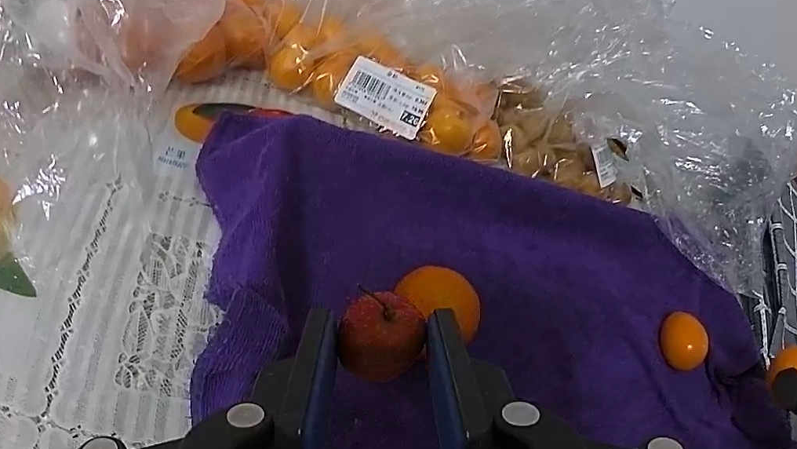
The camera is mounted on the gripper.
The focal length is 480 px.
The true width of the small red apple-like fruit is 2.1 centimeters.
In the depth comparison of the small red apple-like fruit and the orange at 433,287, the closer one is the small red apple-like fruit.
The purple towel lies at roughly 23.3 centimeters from the camera.
